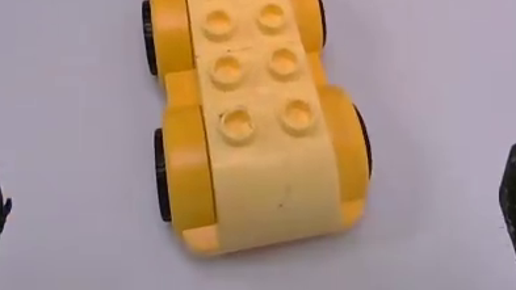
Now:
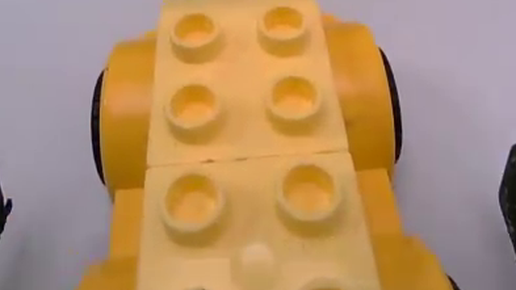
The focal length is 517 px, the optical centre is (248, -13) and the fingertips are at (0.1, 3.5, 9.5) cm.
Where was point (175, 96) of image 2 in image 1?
[207, 17]
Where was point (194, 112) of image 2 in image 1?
[219, 25]
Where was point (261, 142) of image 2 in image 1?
[257, 39]
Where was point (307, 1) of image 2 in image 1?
out of view
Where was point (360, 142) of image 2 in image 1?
[305, 37]
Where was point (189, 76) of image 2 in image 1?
[213, 5]
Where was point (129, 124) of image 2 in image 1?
[173, 34]
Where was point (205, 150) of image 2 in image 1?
[227, 44]
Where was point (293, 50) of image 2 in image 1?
out of view
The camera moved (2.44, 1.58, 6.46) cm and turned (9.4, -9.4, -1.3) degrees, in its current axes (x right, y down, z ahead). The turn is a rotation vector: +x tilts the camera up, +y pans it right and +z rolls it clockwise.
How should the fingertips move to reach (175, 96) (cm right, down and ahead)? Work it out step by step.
Match in image 1: (207, 17)
Lens distortion: small
Without the rotation = (207, 17) rotated by (-9.4, 9.4, 1.3) degrees = (291, 104)
Disparity in x = 291 - 175 = 116 px
Pixels from centre = 291 - 248 = 43 px
Depth = (focal length × move right - pixels from centre × move ahead) / disparity = (517 × 2.44 - 43 × 6.46) / 116 = (1261.48 - 277.78) / 116 = 983.7 / 116 = 8.5 cm
Right of the camera = (x - centre x) × depth / focal length = (175 - 248) × 8.5 / 517 = -1.2 cm
Down from the camera = (y - centre y) × depth / focal length = (96 - (-13)) × 8.5 / 517 = 1.8 cm
From the fingertips = (right, down, depth) - fingertips = (-1.2, 1.8, 8.5) - (0.1, 3.5, 9.5) = (-1.3, -1.7, -1.0) cm
Would the fingertips close on that exact spot? no
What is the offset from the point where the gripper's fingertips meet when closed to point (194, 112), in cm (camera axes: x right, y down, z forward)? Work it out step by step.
Match in image 1: (219, 25)
Lens distortion: small
Without the rotation = (219, 25) rotated by (-9.4, 9.4, 1.3) degrees = (303, 113)
Disparity in x = 303 - 194 = 109 px
Pixels from centre = 303 - 248 = 55 px
Depth = (focal length × move right - pixels from centre × move ahead) / disparity = (517 × 2.44 - 55 × 6.46) / 109 = (1261.48 - 355.3) / 109 = 906.18 / 109 = 8.3 cm
Right of the camera = (x - centre x) × depth / focal length = (194 - 248) × 8.3 / 517 = -0.9 cm
Down from the camera = (y - centre y) × depth / focal length = (112 - (-13)) × 8.3 / 517 = 2.0 cm
From the fingertips = (right, down, depth) - fingertips = (-0.9, 2.0, 8.3) - (0.1, 3.5, 9.5) = (-1.0, -1.5, -1.2) cm
Would the fingertips close on that exact spot? no
